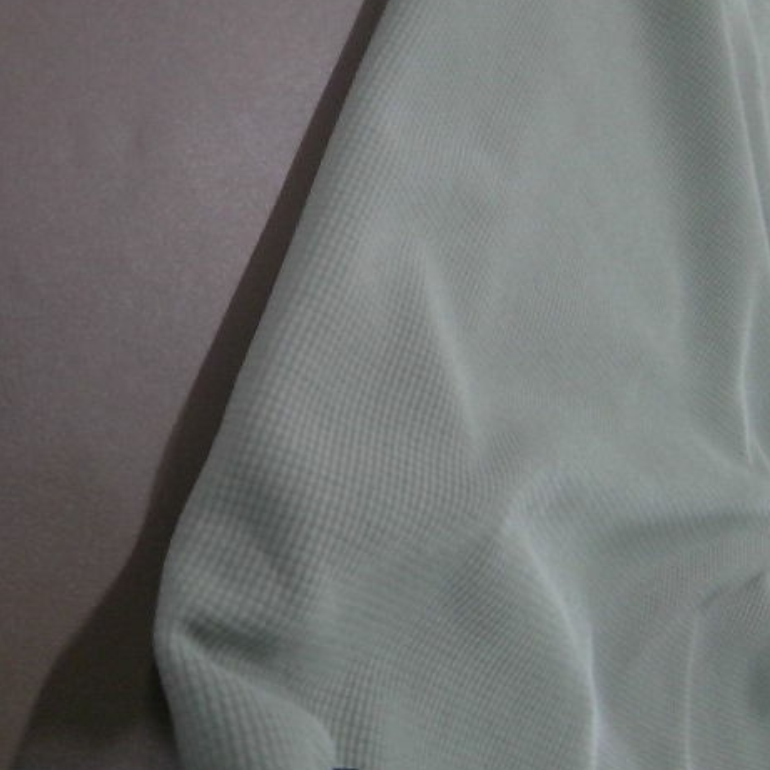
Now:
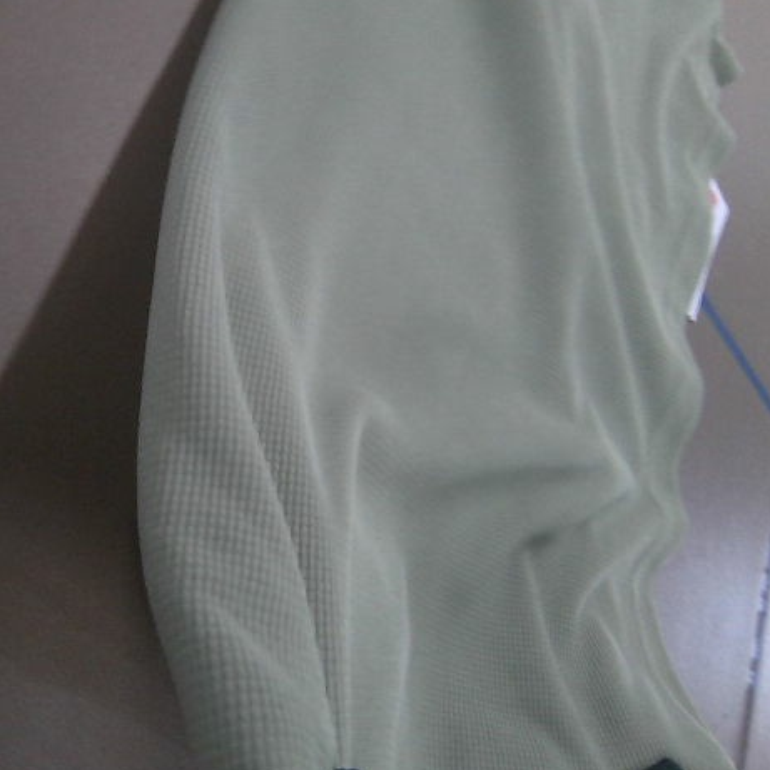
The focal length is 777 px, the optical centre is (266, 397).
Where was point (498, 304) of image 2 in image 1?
[669, 329]
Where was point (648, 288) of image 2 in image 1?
out of view
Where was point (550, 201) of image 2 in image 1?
[722, 215]
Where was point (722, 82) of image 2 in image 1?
out of view
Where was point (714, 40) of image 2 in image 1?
out of view
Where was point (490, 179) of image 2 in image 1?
[660, 189]
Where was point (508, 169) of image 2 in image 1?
[678, 179]
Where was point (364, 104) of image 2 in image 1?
[540, 99]
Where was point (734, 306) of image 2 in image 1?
out of view
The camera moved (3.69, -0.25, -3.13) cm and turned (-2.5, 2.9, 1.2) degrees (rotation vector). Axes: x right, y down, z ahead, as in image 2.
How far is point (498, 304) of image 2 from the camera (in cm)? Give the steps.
Same point in image 1: (669, 329)
Lens distortion: small
Corrected for the turn = (669, 329) rotated by (2.5, -2.9, -1.2) degrees = (620, 289)
Disparity in x = 620 − 498 = 122 px
Pixels from centre = 620 − 266 = 354 px
Depth = (focal length × move right − pixels from centre × move ahead) / disparity = (777 × 3.69 − 354 × (-3.13)) / 122 = (2867.13 − (-1108.02)) / 122 = 3975.15 / 122 = 32.6 cm
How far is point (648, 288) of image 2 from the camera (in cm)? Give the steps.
Same point in image 1: out of view, so can't triangulate
Depth by eye ≈ 41.3 cm
